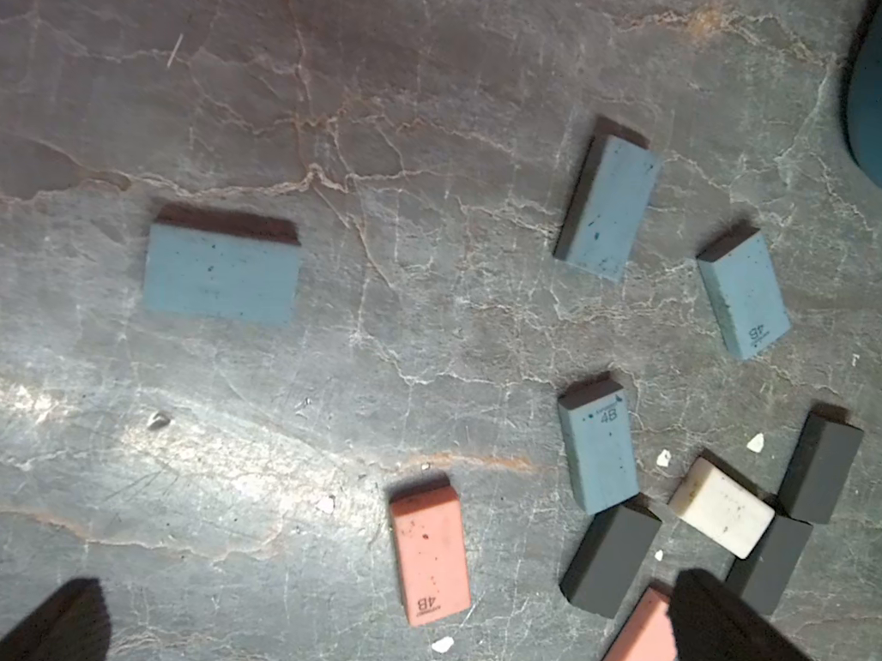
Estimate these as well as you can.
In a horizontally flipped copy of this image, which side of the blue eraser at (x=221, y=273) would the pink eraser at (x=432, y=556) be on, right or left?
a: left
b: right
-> a
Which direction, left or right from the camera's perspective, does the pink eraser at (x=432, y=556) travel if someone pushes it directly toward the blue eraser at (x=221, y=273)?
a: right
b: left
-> b
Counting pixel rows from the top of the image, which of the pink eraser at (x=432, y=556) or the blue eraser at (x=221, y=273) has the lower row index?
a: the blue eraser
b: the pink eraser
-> a
